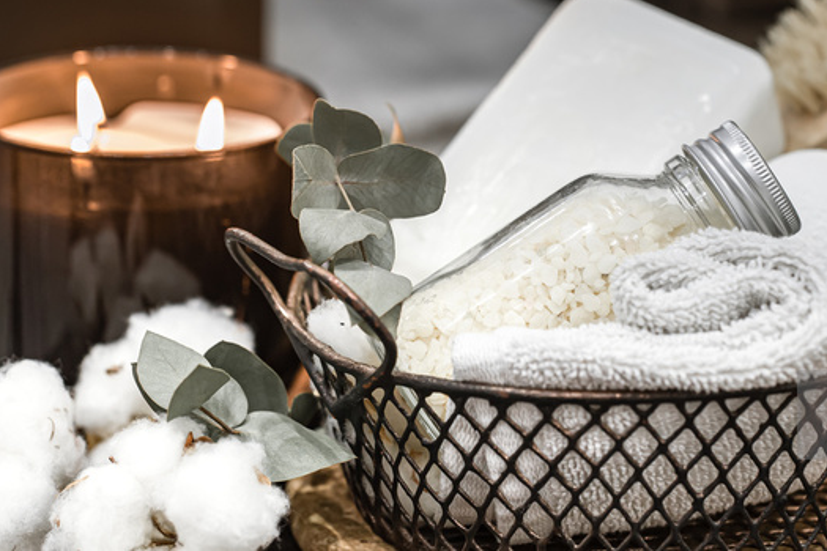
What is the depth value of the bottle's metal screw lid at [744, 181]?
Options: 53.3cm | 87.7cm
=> 53.3cm
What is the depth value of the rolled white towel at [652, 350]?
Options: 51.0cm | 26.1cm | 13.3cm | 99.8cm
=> 51.0cm
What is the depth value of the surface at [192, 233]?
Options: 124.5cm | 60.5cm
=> 60.5cm
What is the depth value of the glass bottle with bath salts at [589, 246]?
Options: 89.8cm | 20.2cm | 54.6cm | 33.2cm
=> 54.6cm
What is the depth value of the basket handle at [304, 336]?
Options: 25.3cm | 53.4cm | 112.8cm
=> 53.4cm
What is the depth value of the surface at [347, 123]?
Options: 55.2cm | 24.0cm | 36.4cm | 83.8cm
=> 55.2cm
